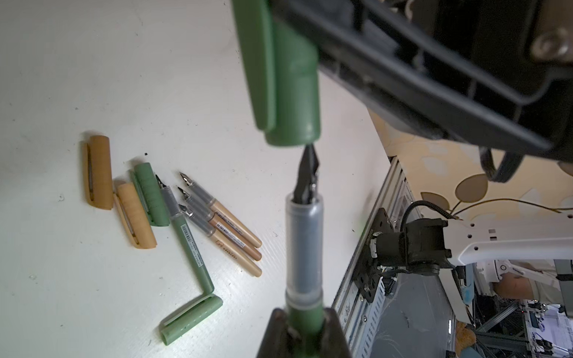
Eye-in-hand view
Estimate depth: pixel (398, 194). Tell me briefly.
Roughly 66.3 cm from the viewpoint.
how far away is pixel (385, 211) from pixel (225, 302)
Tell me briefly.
Estimated: 44.6 cm.
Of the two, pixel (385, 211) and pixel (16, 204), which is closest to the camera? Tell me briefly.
Pixel (16, 204), it seems.
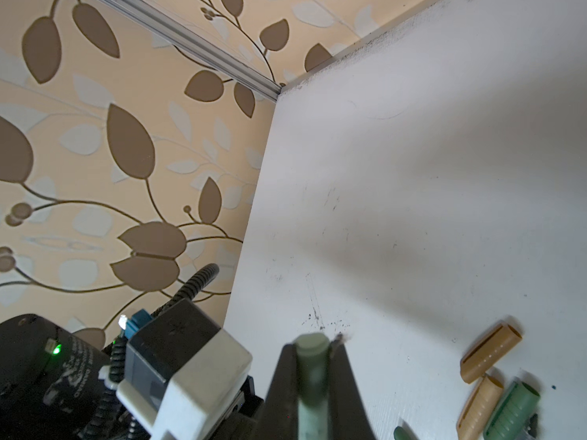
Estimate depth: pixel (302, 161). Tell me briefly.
Roughly 52.7 cm from the viewpoint.
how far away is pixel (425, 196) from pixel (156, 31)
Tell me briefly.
Estimated: 66.5 cm.
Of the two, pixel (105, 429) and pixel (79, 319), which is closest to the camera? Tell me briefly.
Pixel (105, 429), it seems.
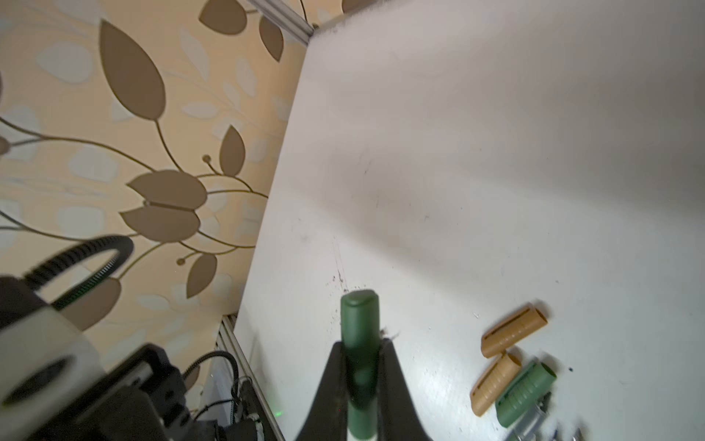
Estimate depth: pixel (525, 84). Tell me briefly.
Roughly 23.8 cm from the viewpoint.
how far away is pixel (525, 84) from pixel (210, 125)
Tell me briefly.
Estimated: 59.7 cm.
